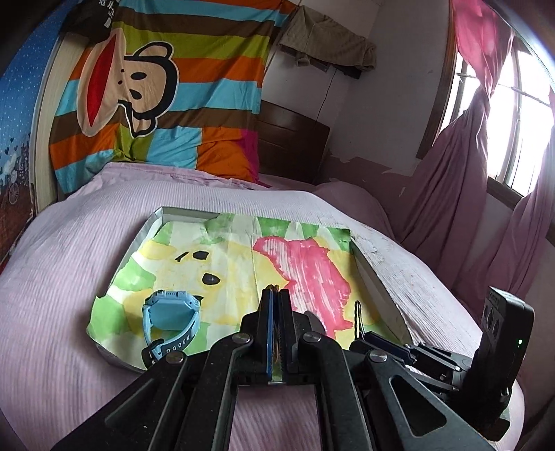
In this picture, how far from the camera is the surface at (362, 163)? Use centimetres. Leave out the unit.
131.6
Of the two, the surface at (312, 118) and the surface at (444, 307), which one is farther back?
surface at (312, 118)
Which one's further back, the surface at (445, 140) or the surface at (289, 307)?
surface at (445, 140)
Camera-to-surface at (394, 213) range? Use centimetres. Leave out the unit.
103.5
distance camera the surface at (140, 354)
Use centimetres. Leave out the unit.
14.9
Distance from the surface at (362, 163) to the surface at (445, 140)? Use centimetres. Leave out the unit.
65.1
